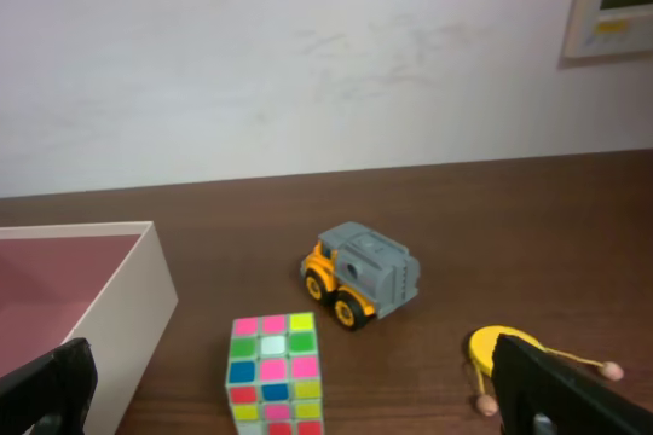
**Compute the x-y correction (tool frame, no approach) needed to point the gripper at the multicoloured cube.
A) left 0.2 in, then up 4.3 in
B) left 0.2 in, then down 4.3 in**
B) left 0.2 in, then down 4.3 in

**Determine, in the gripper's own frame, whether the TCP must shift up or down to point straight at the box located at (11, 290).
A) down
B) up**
A) down

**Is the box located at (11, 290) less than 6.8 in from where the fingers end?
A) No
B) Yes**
A) No

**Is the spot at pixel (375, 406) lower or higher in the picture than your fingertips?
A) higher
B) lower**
B) lower

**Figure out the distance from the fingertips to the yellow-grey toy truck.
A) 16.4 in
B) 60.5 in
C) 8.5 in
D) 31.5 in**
C) 8.5 in

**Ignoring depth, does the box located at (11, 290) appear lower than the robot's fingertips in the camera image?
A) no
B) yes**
A) no

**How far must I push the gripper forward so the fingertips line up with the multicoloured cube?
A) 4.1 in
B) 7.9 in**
A) 4.1 in

